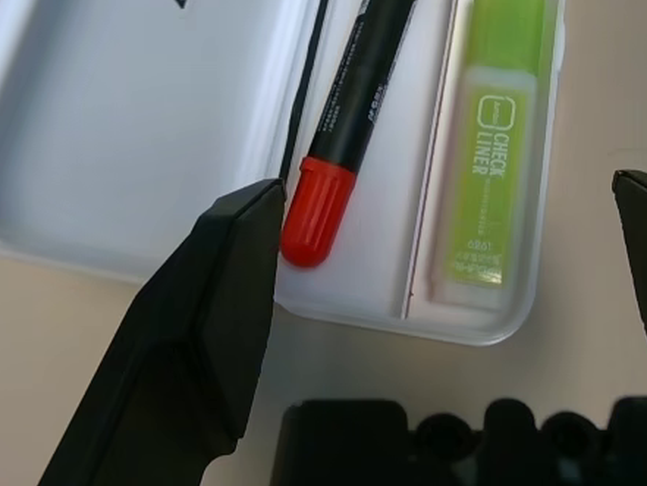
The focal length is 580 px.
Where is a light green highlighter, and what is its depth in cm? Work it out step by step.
Position in the image: (481, 237)
Edge pixels: (454, 141), (530, 150)
Size in pixels = √((530 − 454)² + (150 − 141)²) = 77 px
Physical size ≈ 2.5 cm
Depth = focal length × physical size ÷ size in pixels = 580 × 2.5 ÷ 77 = 18.8 cm
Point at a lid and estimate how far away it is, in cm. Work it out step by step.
Position in the image: (506, 21)
Edge pixels: (472, 23), (542, 32)
Size in pixels = √((542 − 472)² + (32 − 23)²) = 71 px
Physical size ≈ 2.4 cm
Depth = focal length × physical size ÷ size in pixels = 580 × 2.4 ÷ 71 = 19.6 cm
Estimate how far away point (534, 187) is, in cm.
18.8
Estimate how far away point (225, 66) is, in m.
0.173
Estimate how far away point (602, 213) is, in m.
0.190
